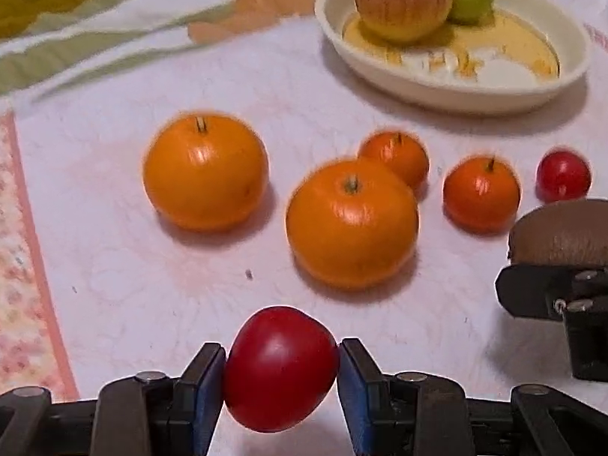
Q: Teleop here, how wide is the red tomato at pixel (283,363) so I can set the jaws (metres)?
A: 0.028 meters.
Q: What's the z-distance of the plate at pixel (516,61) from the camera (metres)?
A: 0.368 meters.
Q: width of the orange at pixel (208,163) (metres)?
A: 0.059 meters.
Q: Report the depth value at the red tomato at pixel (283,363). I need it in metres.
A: 0.138 meters.
